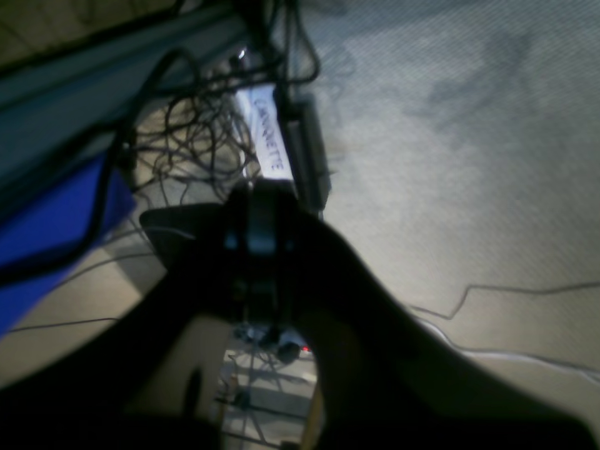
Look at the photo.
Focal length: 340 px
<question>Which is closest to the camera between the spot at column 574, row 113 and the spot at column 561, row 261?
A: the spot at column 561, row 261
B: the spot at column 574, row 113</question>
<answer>B</answer>
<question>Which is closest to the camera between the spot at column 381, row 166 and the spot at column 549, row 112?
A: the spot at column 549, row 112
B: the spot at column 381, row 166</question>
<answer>A</answer>
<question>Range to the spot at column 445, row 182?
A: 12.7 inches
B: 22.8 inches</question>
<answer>A</answer>
